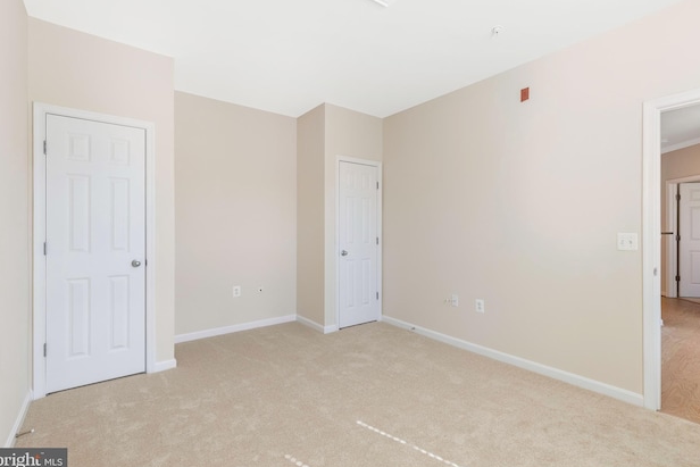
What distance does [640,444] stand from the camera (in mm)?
1910

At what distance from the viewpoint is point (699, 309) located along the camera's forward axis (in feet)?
15.9

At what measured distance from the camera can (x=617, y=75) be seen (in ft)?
7.95

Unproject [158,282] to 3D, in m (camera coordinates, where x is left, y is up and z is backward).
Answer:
(1.65, -0.42, -2.89)

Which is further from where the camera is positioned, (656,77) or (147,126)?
(147,126)

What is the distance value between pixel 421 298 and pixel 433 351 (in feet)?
2.37

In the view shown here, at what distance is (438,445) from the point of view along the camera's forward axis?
1.91 meters

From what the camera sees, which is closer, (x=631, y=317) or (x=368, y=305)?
(x=631, y=317)

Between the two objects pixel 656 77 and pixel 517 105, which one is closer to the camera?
pixel 656 77

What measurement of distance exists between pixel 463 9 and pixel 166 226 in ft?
9.39

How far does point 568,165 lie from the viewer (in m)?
2.69

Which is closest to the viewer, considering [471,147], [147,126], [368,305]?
[147,126]

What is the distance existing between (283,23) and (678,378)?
4.18 meters

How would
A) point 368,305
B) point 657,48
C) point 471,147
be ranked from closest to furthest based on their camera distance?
point 657,48
point 471,147
point 368,305

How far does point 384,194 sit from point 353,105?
1202 millimetres

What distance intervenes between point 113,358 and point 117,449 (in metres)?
1.05

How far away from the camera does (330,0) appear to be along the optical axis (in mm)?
2172

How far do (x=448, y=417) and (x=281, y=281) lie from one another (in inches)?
108

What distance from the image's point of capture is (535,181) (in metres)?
2.90

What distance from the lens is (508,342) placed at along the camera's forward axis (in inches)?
122

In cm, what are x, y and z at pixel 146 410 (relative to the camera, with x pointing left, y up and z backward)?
(138, -120, -227)

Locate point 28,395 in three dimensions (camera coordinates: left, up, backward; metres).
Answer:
(2.23, -1.13, -2.34)

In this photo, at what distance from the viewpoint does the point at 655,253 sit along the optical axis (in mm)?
2281
